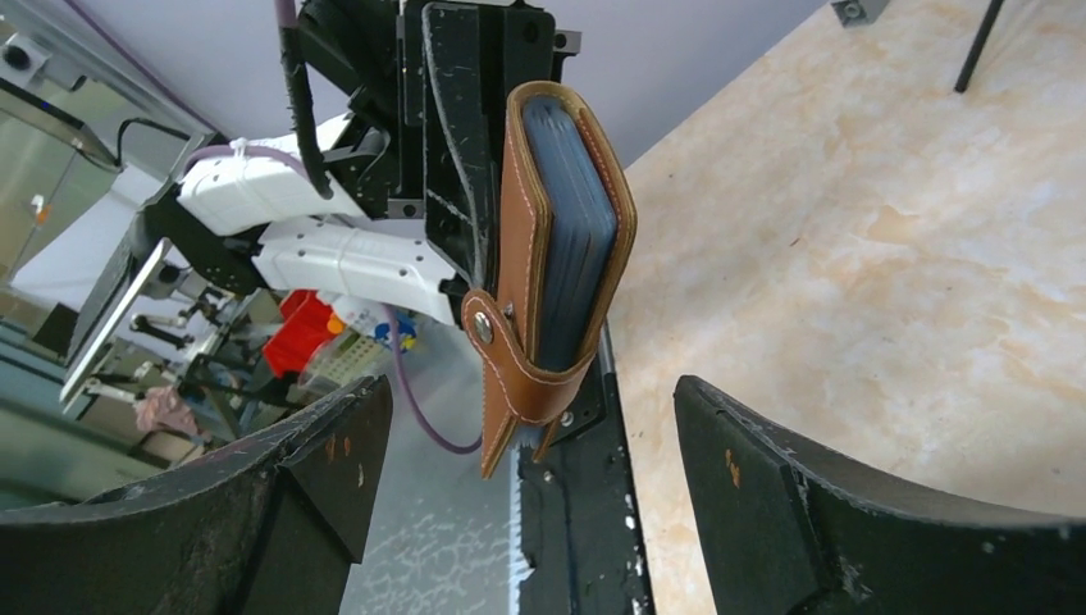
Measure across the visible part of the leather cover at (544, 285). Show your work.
Real span ≈ 9.8 cm
Opposite edges: (511, 436), (585, 104)
Apparent span = √((585 − 511)² + (436 − 104)²) = 340 px
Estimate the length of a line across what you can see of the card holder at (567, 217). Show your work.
Real span ≈ 10.0 cm
Opposite edges: (510, 439), (585, 104)
Apparent span = √((585 − 510)² + (439 − 104)²) = 343 px
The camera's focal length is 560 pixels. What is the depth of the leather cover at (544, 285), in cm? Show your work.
Distance from the camera = focal length × real span / apparent span = 560 × 9.8 / 340 = 16.1 cm
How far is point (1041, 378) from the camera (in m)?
0.27
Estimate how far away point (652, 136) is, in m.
0.74
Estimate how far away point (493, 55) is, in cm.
22.9
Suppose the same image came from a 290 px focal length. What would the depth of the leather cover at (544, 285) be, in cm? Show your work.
Distance from the camera = focal length × real span / apparent span = 290 × 9.8 / 340 = 8.4 cm
